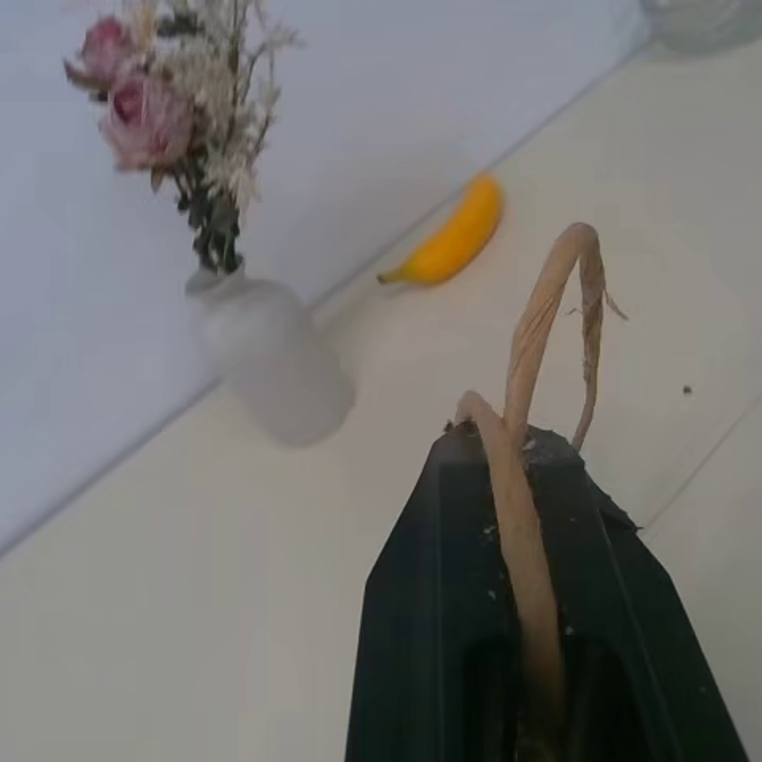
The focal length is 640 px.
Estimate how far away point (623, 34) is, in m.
0.786
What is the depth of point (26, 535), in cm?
55.8
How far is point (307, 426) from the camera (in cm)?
48.1
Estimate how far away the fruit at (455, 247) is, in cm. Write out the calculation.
Physical size ≈ 4.1 cm
Edge pixels: (437, 230), (469, 261)
Size in pixels = √((469 - 437)² + (261 - 230)²) = 45 px
Depth = focal length × physical size / size in pixels = 640 × 4.1 / 45 = 58.3 cm
